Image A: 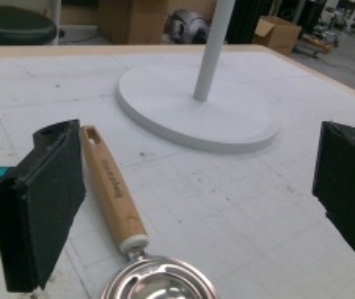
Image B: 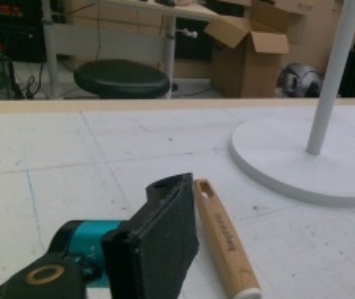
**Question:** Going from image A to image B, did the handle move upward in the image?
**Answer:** no

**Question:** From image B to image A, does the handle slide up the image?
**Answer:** yes

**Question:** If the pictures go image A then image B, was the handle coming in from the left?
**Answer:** yes

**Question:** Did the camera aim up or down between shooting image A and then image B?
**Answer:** up

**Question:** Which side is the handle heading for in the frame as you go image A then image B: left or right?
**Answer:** right

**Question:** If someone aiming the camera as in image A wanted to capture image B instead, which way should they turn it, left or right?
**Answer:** left

